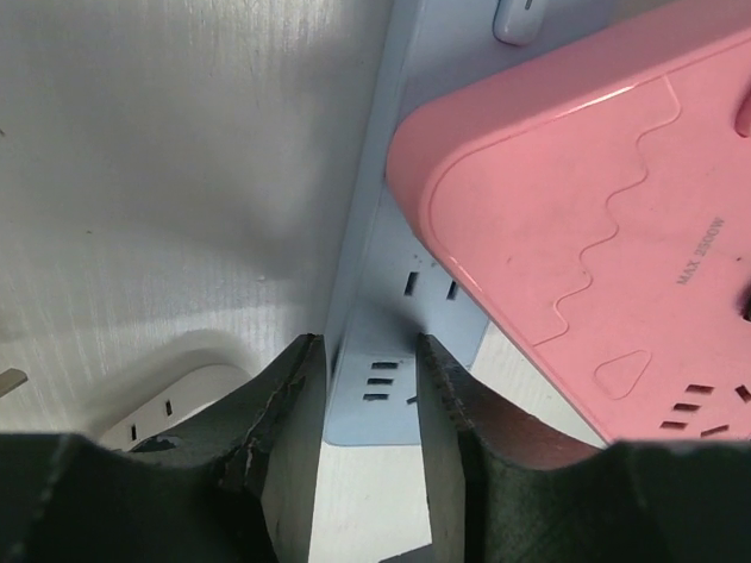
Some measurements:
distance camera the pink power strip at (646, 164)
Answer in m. 0.102 m
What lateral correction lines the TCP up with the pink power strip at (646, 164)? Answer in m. right by 0.057 m
